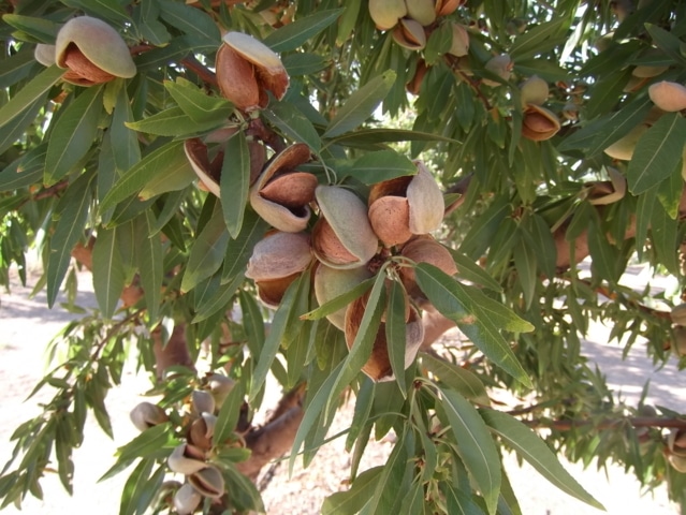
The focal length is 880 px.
Question: Tell me how far into the scene the fuzzy almond husk seen at (290, 192) sits, measured from the camera. Give it in millimetres. Number only.
Answer: 419

Question: In terms of depth, which comes first from the camera: the green leaf seen at (361, 340) or the narrow leaf seen at (67, 232)?
Answer: green leaf

Question: Taking pixel (54, 162) as the reference, how far behind it is pixel (600, 215) in depth (millimetres)? Number only.
Answer: 298

Question: Looking at this photo, is pixel (58, 143) farther from the camera than pixel (614, 140)?
Answer: Nope

Question: Give the 3D distance separating the fuzzy almond husk seen at (290, 192) and the narrow leaf seen at (67, 232). Give it in millimetres. Number only.
Answer: 173

